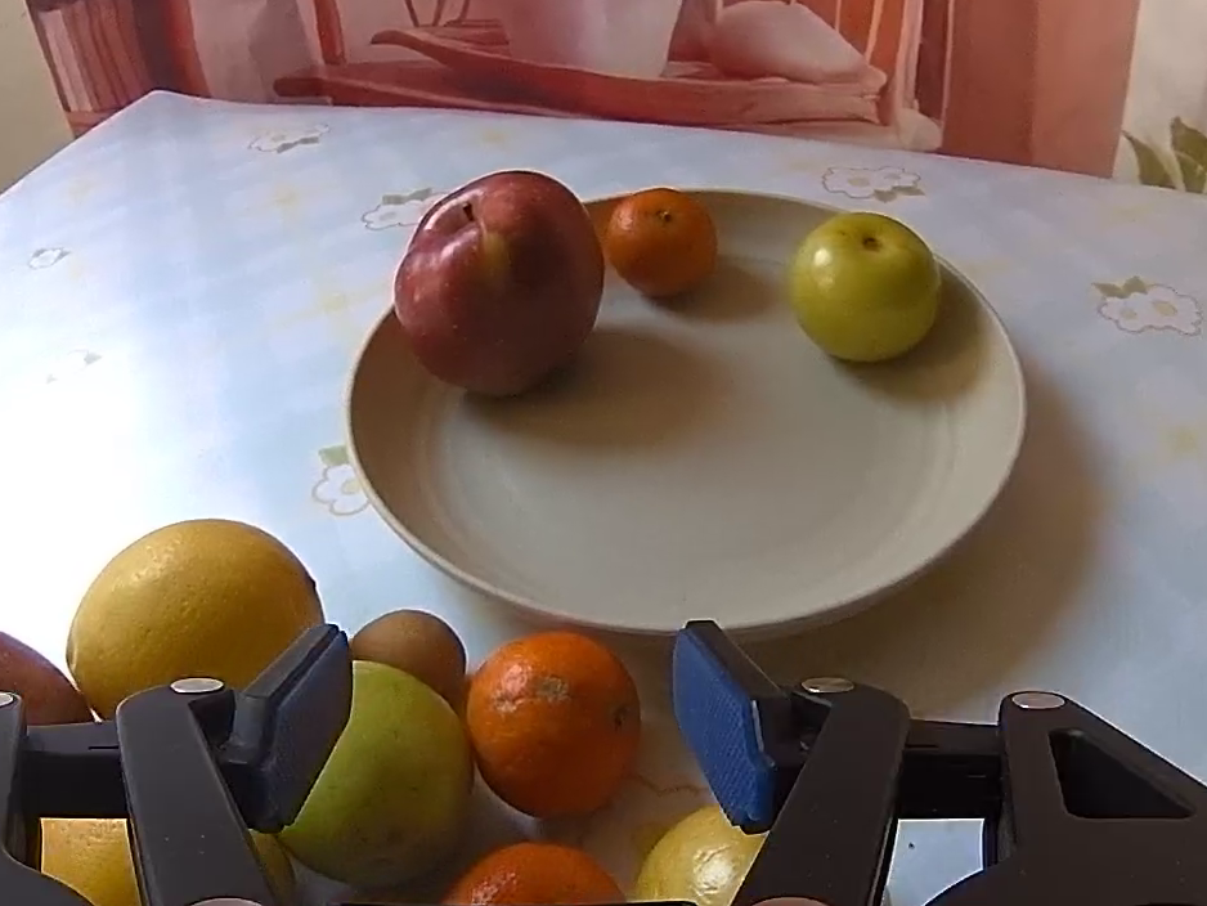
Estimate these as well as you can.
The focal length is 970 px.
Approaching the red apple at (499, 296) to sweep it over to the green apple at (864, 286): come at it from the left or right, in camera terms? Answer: Left.
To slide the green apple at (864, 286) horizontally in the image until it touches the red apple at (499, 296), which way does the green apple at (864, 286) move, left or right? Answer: Left.
